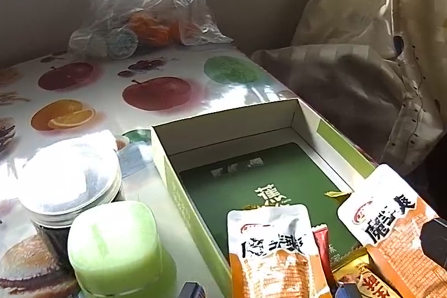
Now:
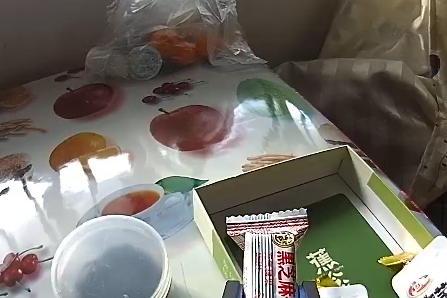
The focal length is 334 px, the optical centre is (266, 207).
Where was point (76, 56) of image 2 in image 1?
[61, 40]
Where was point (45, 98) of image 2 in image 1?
[30, 76]
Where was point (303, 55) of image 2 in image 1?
[276, 44]
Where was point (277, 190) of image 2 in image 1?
[232, 138]
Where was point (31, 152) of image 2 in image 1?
[15, 116]
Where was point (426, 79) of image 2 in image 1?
[393, 62]
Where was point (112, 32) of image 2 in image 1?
[93, 16]
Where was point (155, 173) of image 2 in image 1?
[124, 128]
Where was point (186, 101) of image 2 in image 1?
[157, 74]
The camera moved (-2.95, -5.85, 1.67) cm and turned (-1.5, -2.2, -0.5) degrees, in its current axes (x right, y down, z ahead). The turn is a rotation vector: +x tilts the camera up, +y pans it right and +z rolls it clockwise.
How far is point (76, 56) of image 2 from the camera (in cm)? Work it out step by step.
Match in image 1: (61, 40)
Lens distortion: too large to triangulate
Depth by eye ≈ 42.9 cm
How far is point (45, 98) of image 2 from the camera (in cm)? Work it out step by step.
Match in image 1: (30, 76)
Lens distortion: too large to triangulate
Depth by eye ≈ 35.6 cm
